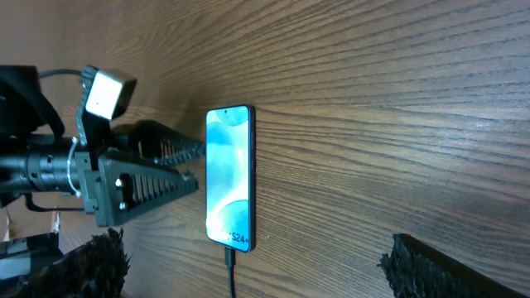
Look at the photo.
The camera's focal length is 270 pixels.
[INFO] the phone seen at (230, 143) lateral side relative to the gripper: left
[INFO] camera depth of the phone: 30.0 centimetres
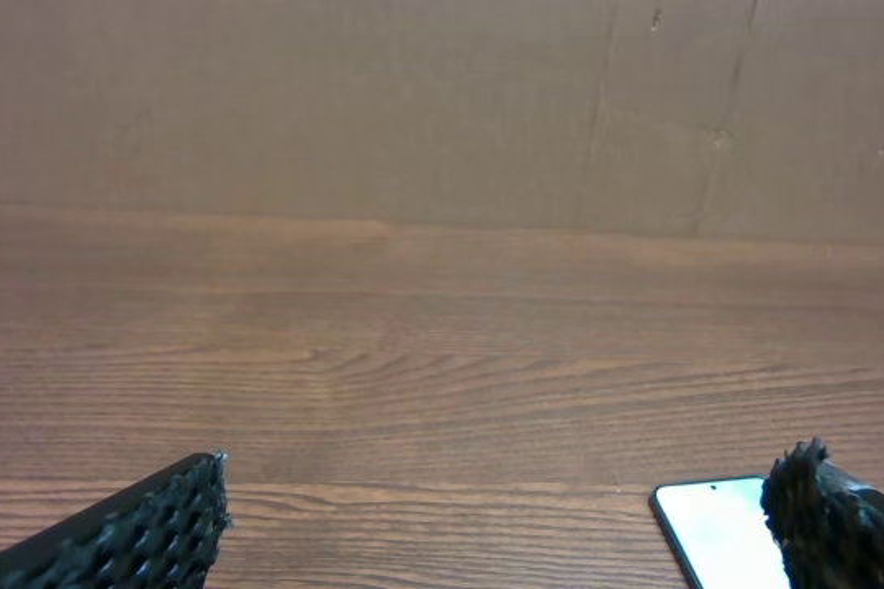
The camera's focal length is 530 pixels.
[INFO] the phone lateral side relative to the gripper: right
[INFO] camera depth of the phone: 28.7 centimetres
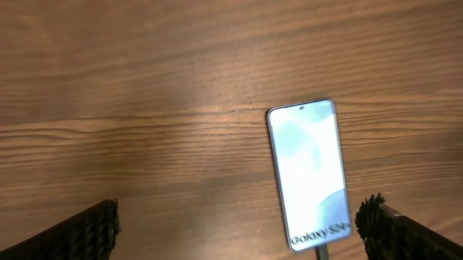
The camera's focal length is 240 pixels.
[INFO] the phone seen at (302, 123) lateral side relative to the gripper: right
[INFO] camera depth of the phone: 24.7 centimetres
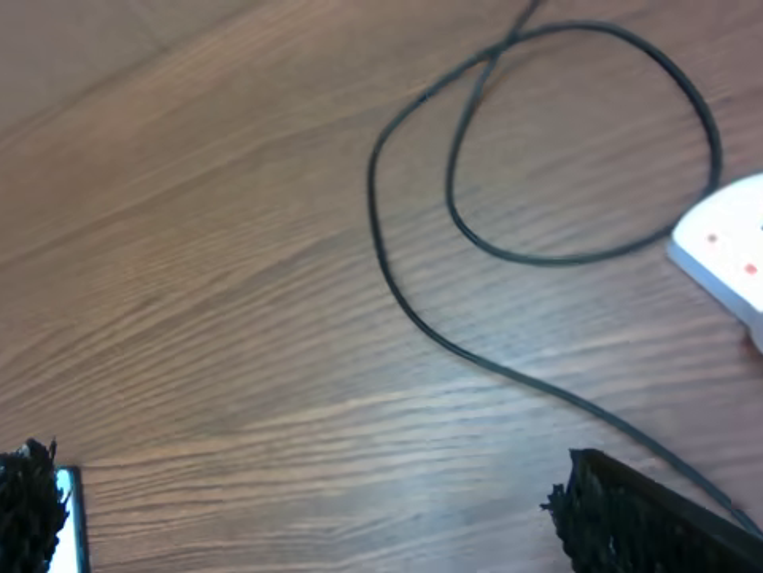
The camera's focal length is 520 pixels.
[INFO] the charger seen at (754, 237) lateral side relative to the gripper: right
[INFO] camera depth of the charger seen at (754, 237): 26.0 centimetres
